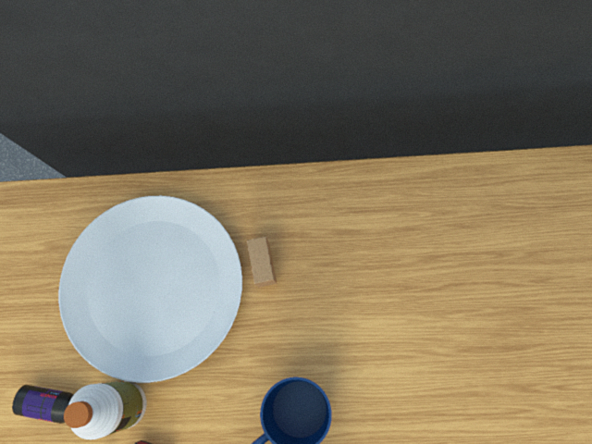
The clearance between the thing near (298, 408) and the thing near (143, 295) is 102 mm.
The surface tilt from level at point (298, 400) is 0°.
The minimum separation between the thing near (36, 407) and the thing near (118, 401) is 11 mm.
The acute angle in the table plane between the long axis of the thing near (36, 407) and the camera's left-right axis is 9°.
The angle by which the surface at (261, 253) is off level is 0°.
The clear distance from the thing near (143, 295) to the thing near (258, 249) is 18 mm.
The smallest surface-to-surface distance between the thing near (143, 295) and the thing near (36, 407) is 43 mm.
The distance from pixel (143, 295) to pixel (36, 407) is 208 mm.
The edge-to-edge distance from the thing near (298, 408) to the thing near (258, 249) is 138 mm.
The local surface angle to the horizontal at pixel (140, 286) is 0°.
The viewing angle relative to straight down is 15°.
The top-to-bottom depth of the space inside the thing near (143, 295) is 16 mm.
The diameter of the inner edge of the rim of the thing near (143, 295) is 276 mm.
